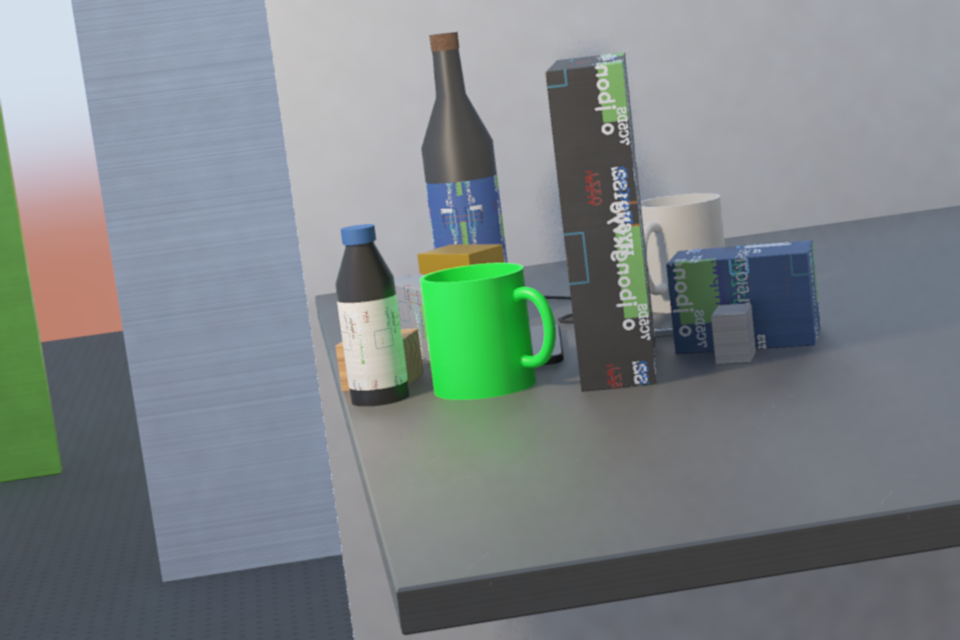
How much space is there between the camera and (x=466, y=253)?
72.07 inches

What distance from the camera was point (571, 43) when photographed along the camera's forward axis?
2.234 metres

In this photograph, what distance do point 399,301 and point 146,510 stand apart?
2.201 m

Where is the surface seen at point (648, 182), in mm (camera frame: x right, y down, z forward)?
(208, -170, 2275)

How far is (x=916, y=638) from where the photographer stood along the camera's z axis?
242.1 cm

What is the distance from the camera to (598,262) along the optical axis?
1.531 m

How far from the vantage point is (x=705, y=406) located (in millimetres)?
1452

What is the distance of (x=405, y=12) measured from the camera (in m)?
2.203

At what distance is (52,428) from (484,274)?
2807 mm

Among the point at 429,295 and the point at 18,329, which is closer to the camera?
the point at 429,295

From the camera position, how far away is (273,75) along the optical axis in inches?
126.77

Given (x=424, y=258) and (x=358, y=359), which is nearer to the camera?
(x=358, y=359)

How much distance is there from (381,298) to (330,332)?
1.327ft

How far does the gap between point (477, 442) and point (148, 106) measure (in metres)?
1.922

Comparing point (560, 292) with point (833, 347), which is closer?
point (833, 347)

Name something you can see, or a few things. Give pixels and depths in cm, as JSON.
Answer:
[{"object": "bottle", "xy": [459, 159], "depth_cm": 189.0}, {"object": "mug", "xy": [483, 330], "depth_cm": 156.5}]

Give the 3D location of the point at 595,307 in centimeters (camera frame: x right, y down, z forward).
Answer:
(9.6, -1.0, 153.9)

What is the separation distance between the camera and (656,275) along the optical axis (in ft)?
6.091
